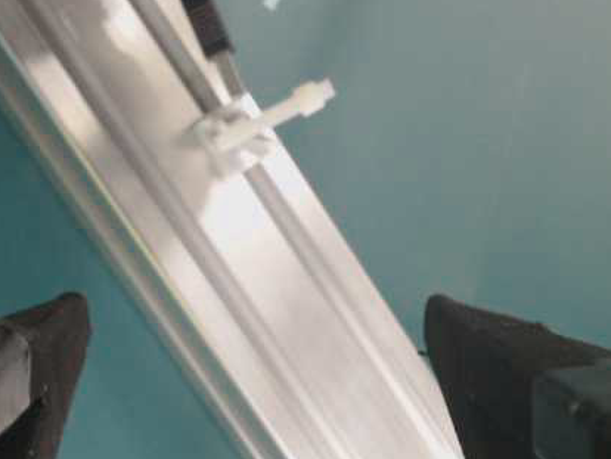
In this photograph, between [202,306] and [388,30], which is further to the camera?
[388,30]

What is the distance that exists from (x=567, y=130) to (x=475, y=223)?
2.77 inches

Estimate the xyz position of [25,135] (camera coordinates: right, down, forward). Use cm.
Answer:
(-8.1, -2.7, 27.2)

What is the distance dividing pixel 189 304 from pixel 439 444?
0.310 ft

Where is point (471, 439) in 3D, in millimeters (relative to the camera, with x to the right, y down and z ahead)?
(26, 33, 145)

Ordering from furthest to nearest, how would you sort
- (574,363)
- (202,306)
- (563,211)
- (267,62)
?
(563,211)
(267,62)
(202,306)
(574,363)

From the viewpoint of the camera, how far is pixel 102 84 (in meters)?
0.266

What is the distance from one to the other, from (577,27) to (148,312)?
0.789 feet

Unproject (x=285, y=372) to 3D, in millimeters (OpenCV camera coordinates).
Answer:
(-6, 42, 276)

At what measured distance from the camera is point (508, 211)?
1.215 feet

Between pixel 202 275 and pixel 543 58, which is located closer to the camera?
pixel 202 275

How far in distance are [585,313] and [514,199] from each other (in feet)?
0.180

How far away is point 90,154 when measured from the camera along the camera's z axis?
0.845ft

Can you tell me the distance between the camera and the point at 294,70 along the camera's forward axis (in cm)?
33.3

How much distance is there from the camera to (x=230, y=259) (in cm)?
27.6

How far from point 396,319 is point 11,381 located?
19.4 cm

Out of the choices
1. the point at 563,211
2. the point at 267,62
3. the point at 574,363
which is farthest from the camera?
the point at 563,211

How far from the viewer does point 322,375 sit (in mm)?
283

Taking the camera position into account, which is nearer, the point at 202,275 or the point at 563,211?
the point at 202,275

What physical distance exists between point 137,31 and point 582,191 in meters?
0.206

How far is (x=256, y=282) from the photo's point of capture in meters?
0.278

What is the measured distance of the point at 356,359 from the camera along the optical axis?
29.0 cm

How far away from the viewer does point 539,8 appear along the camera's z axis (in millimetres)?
406
